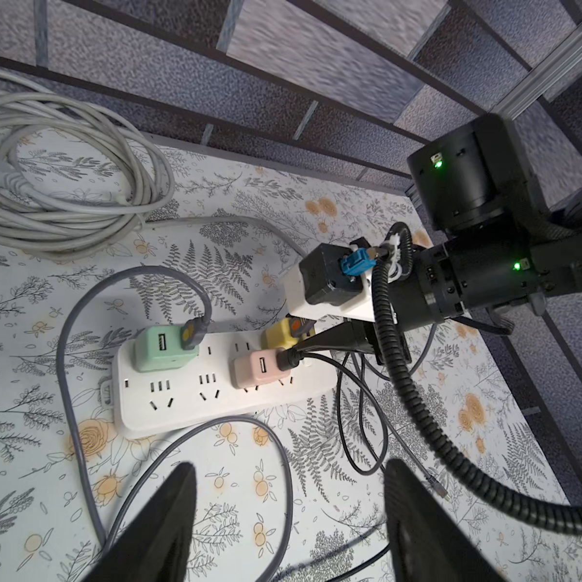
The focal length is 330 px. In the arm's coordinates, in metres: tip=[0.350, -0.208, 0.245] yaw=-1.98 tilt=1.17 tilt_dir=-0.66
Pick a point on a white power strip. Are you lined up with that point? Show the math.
White power strip: pixel (163, 401)
Where the gripper would land if lowered vertically: (140, 520)
Error right in the picture: about -0.007 m (as if seen from straight overhead; perspective puts the point's pixel right of the landing spot)
Error up in the picture: about 0.077 m
Picture right, in the arm's axes = (cos(yaw), sin(yaw)) = (cos(-1.98), sin(-1.98)) = (-0.398, -0.917)
Picture up, in the arm's axes = (-sin(yaw), cos(yaw)) = (0.917, -0.398)
Move = error right * picture right + error up * picture up = -0.007 * (-0.398, -0.917) + 0.077 * (0.917, -0.398) = (0.073, -0.024) m
Target = tip + move = (0.350, -0.208) + (0.073, -0.024) = (0.423, -0.232) m
Length of the move = sqrt(0.073^2 + (-0.024)^2) = 0.077 m
Lined up (within 0.02 m)? 0.077 >= 0.02, so no
